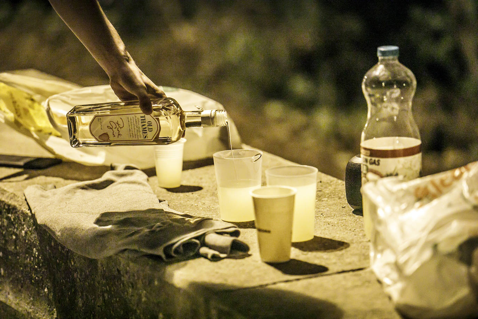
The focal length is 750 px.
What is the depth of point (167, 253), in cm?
118.0
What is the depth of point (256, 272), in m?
1.11
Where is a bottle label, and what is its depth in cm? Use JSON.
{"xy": [124, 127], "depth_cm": 131.6}
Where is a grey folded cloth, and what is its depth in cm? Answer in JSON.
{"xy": [127, 221], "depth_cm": 129.1}
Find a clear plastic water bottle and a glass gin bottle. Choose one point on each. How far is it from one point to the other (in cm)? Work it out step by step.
Clear plastic water bottle: at (390, 120), depth ≈ 123.5 cm
Glass gin bottle: at (135, 123), depth ≈ 131.1 cm
Difference across the image ≈ 42.7 cm
Depth difference = 131.1 - 123.5 = 7.6 cm
Straight-line distance = √(difference across the image² + depth difference²) = √(42.7² + 7.6²) = 43.4 cm
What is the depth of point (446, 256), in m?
0.94
